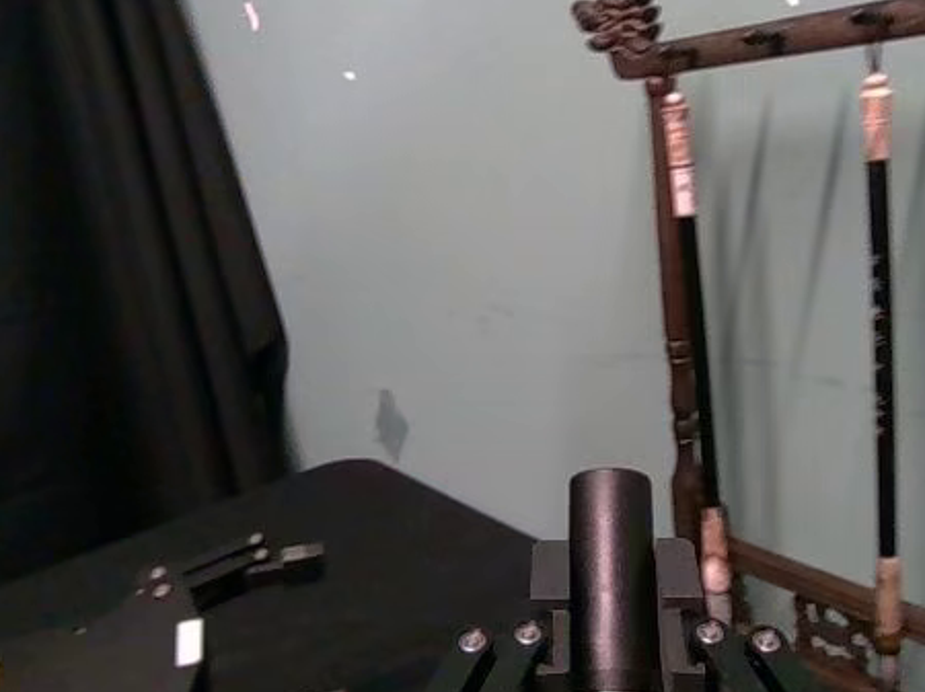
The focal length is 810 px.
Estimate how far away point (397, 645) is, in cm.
52.0
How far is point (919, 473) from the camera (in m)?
0.369
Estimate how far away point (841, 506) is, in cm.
40.7
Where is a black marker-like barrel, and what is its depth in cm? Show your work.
Location: (613, 569)
Opposite edges: (610, 468), (616, 690)
Size in the image = √((616 − 610)² + (690 − 468)²) = 222 px
Actual size ≈ 4.0 cm
Depth = focal length × actual size ÷ size in the image = 810 × 4.0 ÷ 222 = 14.6 cm
